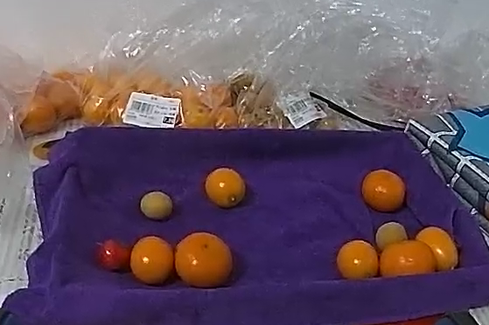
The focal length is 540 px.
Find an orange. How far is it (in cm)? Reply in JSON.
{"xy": [201, 257], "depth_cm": 37.7}
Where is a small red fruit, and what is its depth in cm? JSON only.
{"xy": [114, 253], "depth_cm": 37.9}
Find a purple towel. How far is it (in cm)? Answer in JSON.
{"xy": [303, 206], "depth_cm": 48.0}
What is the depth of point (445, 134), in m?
0.52
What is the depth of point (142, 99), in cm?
56.9
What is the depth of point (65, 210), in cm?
40.2
